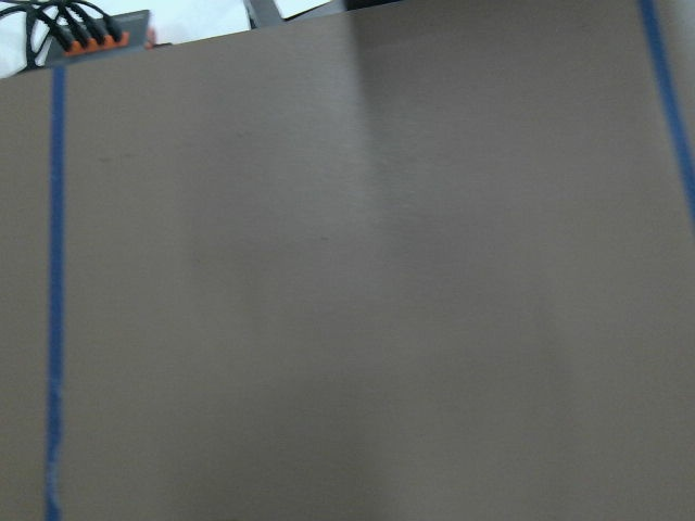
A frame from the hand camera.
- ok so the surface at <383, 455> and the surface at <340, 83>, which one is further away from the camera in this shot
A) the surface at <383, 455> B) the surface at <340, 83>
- B)
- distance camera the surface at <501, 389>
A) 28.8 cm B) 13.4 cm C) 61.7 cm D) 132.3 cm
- A)
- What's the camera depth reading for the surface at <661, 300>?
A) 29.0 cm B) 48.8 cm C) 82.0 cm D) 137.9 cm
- A)
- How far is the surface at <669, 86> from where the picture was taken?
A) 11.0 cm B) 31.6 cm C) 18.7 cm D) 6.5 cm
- B)
